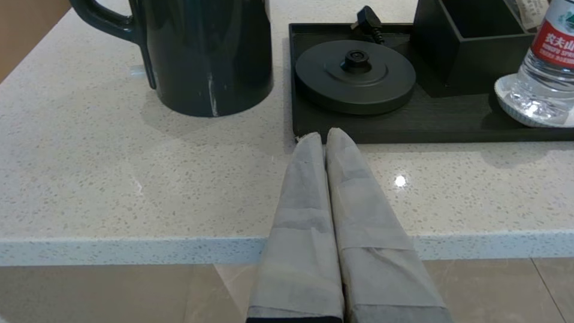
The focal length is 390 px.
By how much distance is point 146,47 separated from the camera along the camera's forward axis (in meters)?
0.412

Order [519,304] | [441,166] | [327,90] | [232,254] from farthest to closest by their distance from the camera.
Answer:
[519,304] → [327,90] → [441,166] → [232,254]

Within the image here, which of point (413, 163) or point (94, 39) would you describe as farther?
point (94, 39)

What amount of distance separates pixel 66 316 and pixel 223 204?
35.3 centimetres

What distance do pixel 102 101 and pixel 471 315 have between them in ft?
3.928

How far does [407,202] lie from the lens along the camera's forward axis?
1.143ft

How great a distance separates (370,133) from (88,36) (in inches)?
17.40

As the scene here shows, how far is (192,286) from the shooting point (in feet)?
4.007

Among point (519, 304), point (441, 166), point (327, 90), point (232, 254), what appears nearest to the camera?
point (232, 254)

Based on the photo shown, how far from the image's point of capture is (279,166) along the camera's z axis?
0.381m

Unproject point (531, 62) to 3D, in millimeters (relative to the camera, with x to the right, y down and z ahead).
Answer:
(259, -105, 414)

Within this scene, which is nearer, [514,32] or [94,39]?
[514,32]

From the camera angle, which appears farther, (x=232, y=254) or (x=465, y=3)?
(x=465, y=3)

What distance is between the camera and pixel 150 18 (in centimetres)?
37.8

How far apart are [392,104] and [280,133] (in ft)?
0.425

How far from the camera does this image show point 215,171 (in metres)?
0.378

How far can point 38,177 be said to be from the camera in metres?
0.376

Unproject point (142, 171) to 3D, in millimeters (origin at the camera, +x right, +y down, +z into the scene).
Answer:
(-140, 10, 379)

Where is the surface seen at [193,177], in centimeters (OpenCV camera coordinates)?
(-8.9, 1.5, 37.3)

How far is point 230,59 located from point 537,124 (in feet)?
1.076

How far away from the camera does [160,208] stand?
34.8 cm

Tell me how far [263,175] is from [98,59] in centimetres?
31.7

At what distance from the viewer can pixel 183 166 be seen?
0.383 m
